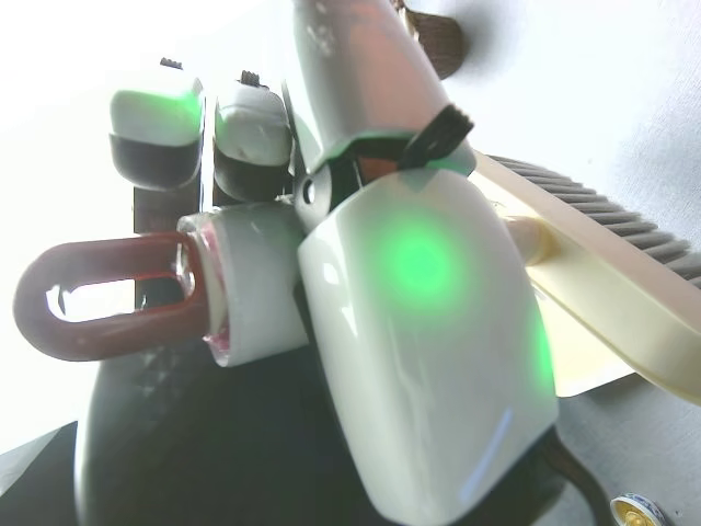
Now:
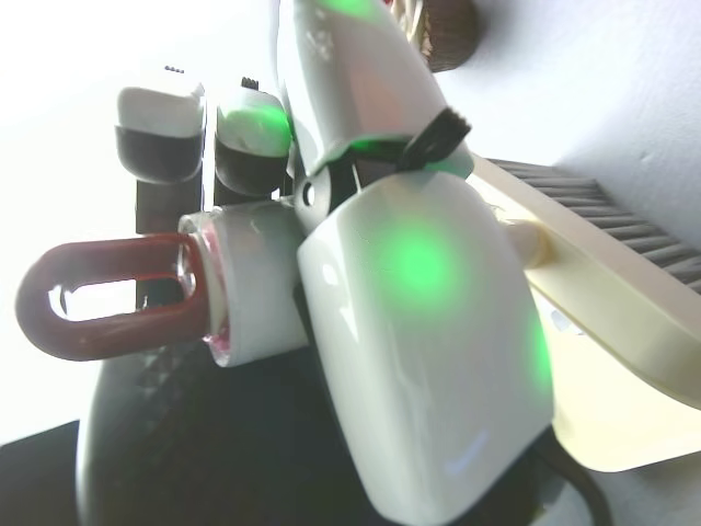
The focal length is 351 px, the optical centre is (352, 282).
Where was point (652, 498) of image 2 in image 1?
[609, 422]
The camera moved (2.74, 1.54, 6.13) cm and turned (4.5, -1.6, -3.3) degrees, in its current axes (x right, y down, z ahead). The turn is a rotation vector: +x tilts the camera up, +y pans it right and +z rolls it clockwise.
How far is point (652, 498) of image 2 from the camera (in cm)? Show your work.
Same point in image 1: (609, 422)
Lens distortion: too large to triangulate
Depth by eye ≈ 21.4 cm
